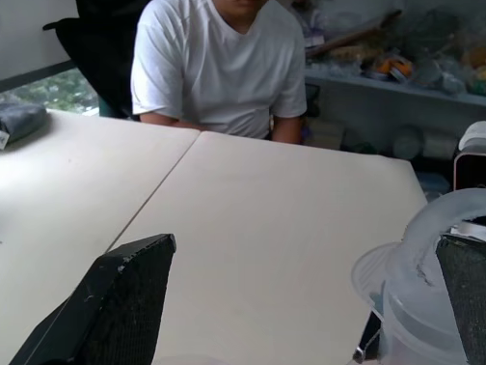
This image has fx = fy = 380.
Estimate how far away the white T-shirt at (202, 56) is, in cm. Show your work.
True size ~ 45.1 cm
Opposite edges: (135, 45), (303, 74)
Apparent size = sqrt((303 - 135)**2 + (74 - 45)**2) = 170 px
Depth = focal length * true size / apparent size = 380 * 45.1 / 170 = 100.8 cm
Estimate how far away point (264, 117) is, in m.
1.09
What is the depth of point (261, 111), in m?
1.07
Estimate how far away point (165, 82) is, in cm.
91.2
